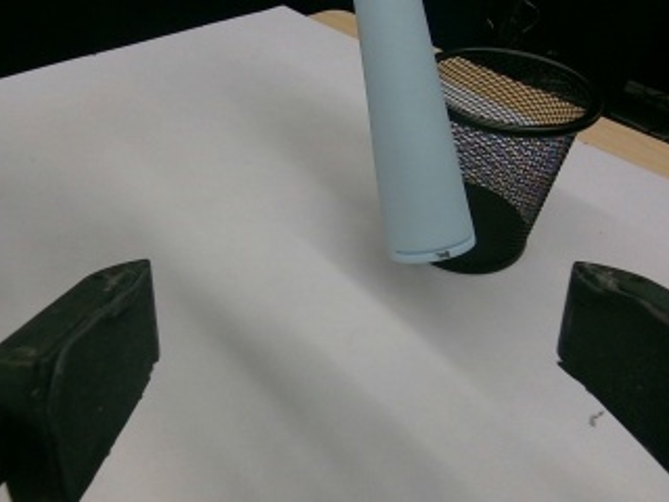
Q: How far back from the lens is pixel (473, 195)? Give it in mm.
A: Around 232 millimetres.
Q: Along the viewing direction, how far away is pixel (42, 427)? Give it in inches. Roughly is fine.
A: Around 2 inches.
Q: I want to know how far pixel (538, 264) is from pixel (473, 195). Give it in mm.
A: Around 78 millimetres.
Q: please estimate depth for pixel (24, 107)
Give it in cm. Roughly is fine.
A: Around 38 centimetres.
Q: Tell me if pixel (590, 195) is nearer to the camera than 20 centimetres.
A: No.
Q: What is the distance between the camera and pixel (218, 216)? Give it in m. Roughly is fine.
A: Around 0.29 metres.
